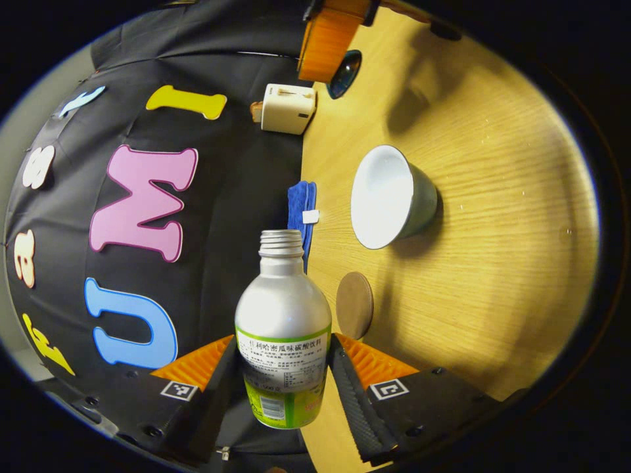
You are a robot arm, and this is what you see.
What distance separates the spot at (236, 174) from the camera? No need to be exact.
50cm.
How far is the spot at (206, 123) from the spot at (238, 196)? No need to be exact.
29cm.
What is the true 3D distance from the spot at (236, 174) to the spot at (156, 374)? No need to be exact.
53cm.
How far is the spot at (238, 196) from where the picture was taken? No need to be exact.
49cm.
